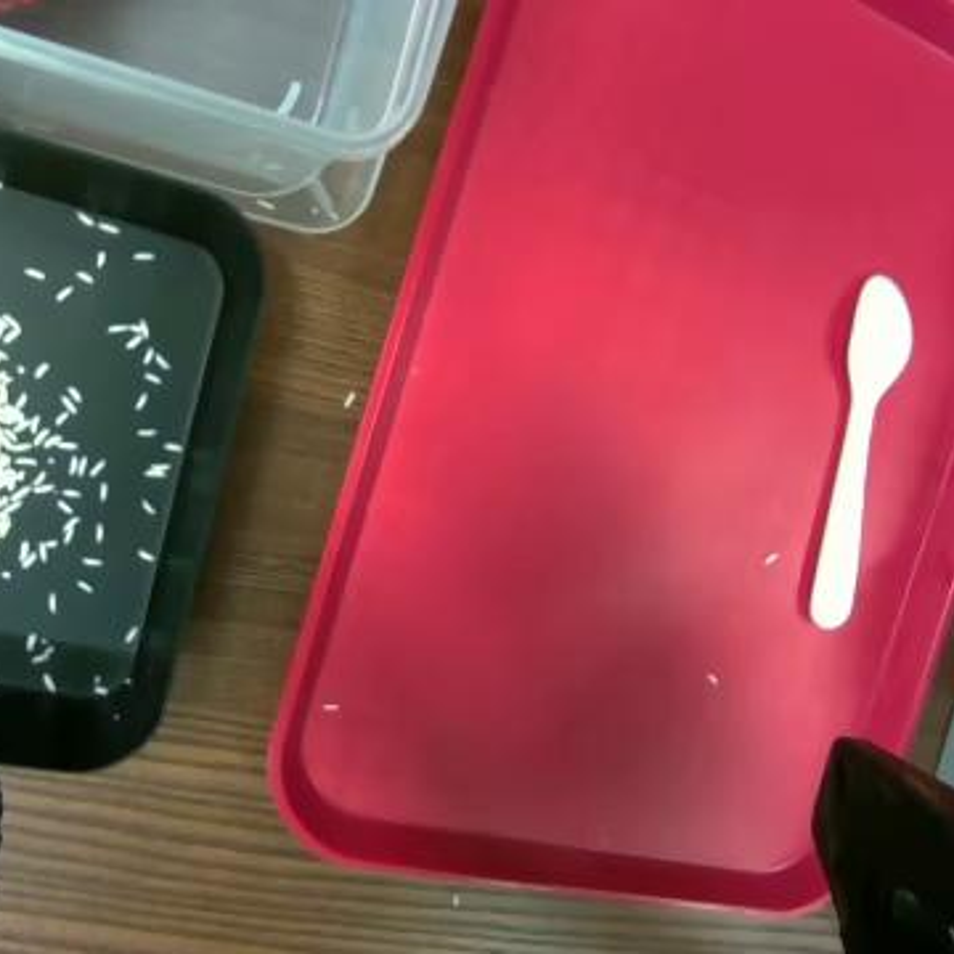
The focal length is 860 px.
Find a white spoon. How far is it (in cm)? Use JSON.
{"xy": [878, 348], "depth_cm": 37.6}
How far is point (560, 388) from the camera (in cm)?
34.3
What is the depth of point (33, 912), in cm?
31.1
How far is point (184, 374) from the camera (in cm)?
30.0
